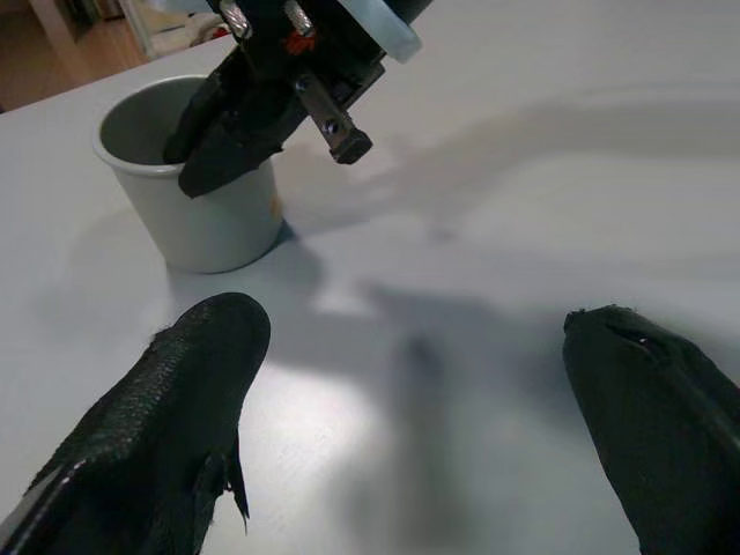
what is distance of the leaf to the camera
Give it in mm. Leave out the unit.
leaf not found
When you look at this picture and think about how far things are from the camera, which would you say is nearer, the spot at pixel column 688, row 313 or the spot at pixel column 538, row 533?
spot at pixel column 538, row 533
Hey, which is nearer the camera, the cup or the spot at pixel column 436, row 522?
spot at pixel column 436, row 522
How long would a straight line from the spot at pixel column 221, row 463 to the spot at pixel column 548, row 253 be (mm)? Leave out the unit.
247
